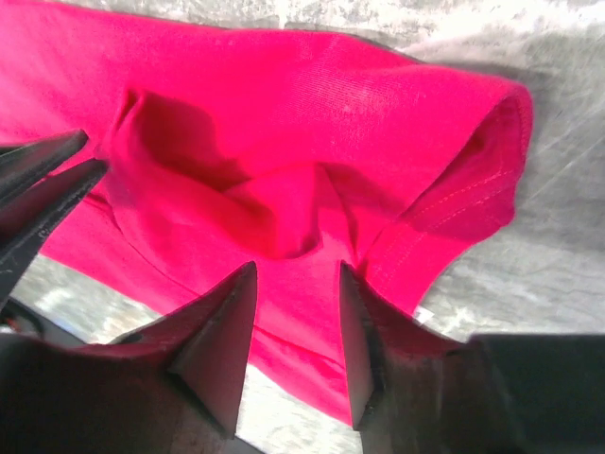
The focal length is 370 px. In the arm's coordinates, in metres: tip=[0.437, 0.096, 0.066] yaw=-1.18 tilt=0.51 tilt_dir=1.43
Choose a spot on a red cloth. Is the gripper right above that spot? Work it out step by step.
Red cloth: pixel (297, 153)
Going straight down, the gripper lands at: (330, 226)
Offset right in the image ≈ -0.015 m
Offset up in the image ≈ 0.035 m
Image right, in the arm's axes = (cos(yaw), sin(yaw)) = (cos(-1.18), sin(-1.18)) = (0.381, -0.925)
Image up, in the arm's axes = (-sin(yaw), cos(yaw)) = (0.925, 0.381)
Move = offset right × image right + offset up × image up = -0.015 × (0.381, -0.925) + 0.035 × (0.925, 0.381) = (0.027, 0.027) m
Goal = tip + move = (0.437, 0.096) + (0.027, 0.027) = (0.464, 0.123) m
Distance to move = √(0.027² + 0.027²) = 0.038 m
Lined up (within 0.02 m)? 0.038 ≥ 0.02, so no
